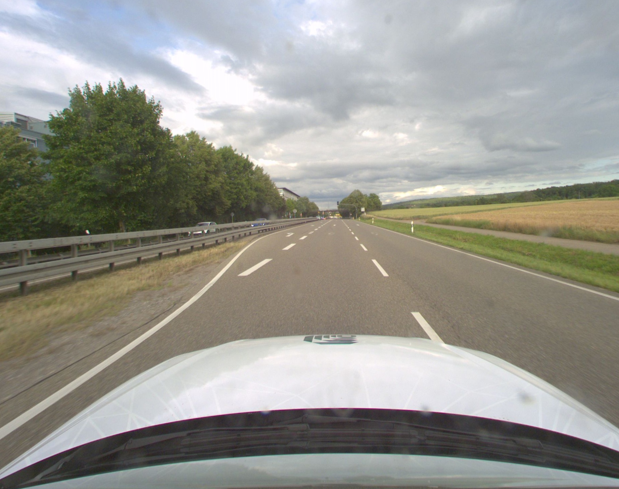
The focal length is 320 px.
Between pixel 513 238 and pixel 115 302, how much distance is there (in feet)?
73.4

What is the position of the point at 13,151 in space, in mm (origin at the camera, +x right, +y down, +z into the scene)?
(-25446, -7984, 28355)

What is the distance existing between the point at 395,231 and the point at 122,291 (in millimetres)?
23729

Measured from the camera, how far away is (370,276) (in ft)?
25.9

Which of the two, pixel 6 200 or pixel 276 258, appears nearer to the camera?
pixel 276 258

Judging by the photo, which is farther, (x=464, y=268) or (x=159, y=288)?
(x=464, y=268)

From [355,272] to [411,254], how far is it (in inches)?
167

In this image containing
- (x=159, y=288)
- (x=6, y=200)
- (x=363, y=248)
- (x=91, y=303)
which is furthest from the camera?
(x=6, y=200)

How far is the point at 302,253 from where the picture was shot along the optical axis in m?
12.9

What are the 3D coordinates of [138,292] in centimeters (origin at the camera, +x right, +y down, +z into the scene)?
(-355, 96, 703)

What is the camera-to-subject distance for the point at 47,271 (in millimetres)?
7366

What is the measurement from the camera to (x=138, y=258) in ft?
36.8

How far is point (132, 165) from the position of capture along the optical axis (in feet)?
83.4

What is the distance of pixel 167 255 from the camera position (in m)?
13.6

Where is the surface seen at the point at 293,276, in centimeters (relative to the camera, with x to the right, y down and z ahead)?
(-38, 76, 816)

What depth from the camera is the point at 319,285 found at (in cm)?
701

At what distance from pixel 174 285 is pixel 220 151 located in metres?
47.6

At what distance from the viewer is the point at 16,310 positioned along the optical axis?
18.7 feet

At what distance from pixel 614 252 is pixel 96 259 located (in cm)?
1931

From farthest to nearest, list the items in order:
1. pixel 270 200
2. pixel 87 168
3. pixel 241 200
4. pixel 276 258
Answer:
1. pixel 270 200
2. pixel 241 200
3. pixel 87 168
4. pixel 276 258

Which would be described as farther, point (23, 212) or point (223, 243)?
point (23, 212)

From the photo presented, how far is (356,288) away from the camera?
21.9 ft

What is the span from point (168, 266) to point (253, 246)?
6.59 meters
